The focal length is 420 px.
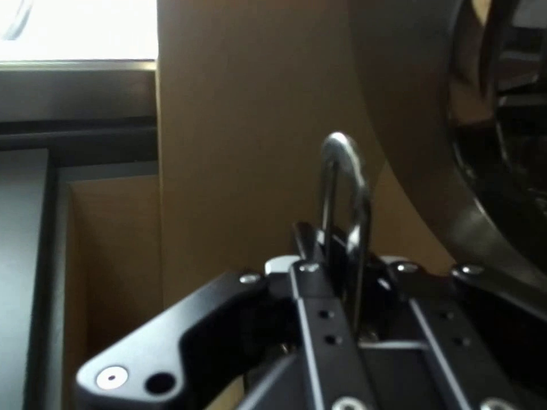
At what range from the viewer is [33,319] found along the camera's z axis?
193 mm

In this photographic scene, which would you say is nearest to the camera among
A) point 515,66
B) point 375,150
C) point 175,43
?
point 515,66

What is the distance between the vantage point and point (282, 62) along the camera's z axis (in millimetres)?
278

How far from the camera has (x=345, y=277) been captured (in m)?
0.14

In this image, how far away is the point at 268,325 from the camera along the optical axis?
0.12m

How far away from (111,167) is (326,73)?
0.18m

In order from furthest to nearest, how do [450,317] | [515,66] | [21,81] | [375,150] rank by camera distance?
[375,150] > [21,81] > [515,66] > [450,317]

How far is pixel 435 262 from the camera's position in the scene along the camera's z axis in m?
0.33

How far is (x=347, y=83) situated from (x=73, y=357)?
0.827 feet

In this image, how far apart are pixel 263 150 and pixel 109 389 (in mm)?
252

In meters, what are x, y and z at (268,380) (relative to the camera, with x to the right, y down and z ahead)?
(-0.001, 0.036, 0.087)

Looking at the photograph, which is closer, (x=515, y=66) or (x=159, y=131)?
(x=515, y=66)

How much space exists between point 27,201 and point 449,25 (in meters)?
0.24

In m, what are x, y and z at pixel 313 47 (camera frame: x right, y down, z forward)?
(0.026, -0.104, 0.280)

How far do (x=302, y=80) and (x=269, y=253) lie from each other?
0.555 ft

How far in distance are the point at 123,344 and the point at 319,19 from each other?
0.24 m

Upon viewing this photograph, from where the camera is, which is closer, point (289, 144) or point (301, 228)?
point (301, 228)

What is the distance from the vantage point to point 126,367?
84 mm

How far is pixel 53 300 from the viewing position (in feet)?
0.71

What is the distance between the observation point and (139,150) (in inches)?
12.62

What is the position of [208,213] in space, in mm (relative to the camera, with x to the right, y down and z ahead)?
(-53, 7, 339)

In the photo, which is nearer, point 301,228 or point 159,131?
point 301,228

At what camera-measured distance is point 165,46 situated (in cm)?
24.5
